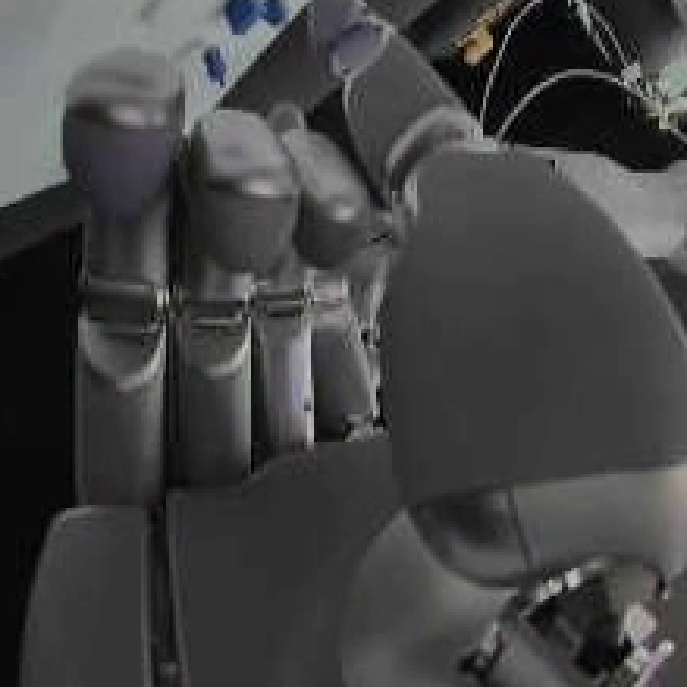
Which is the more faraway one, pixel (10, 48) or pixel (92, 20)?
Pixel (92, 20)

How far off is pixel (650, 61) from whoever took this picture?
90.5 cm

closer to camera: pixel (139, 17) or pixel (180, 42)?
Pixel (139, 17)

